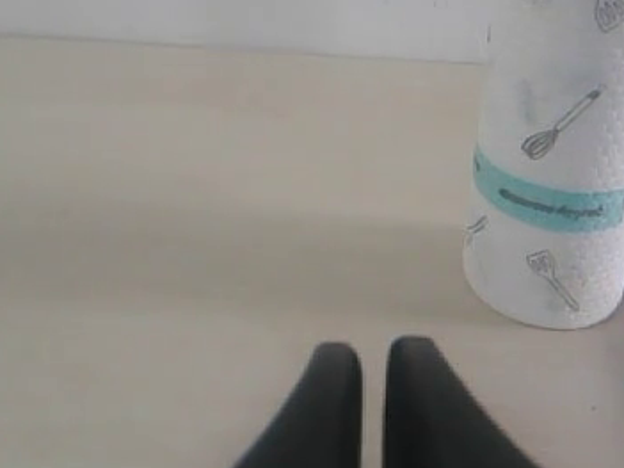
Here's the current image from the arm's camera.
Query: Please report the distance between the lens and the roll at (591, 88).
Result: The roll at (591, 88) sits about 13.5 in away.
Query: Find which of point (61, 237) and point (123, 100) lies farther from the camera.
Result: Point (123, 100), it's more distant.
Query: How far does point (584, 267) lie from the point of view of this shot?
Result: Around 15.5 in.
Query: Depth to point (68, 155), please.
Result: 21.3 in or so.
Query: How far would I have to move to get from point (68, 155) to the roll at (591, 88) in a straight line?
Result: About 12.9 in.
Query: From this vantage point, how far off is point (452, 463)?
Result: Roughly 3.3 in.
